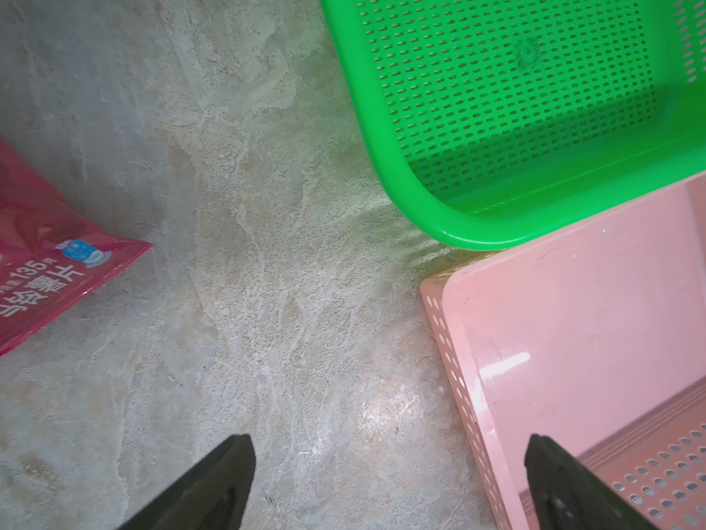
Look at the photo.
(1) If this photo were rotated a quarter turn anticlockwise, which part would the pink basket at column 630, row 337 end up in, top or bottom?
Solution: top
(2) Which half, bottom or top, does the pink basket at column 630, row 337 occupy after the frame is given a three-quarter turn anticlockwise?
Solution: bottom
